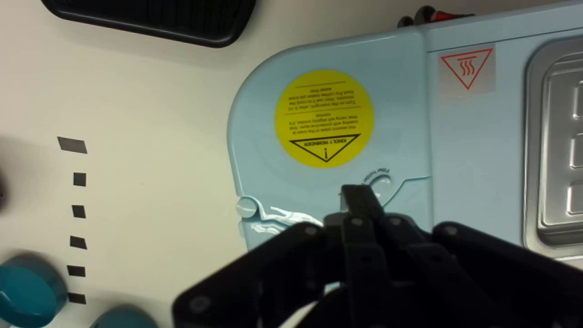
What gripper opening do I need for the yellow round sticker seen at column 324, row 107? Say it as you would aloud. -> six centimetres
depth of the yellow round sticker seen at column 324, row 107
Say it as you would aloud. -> twenty-two centimetres
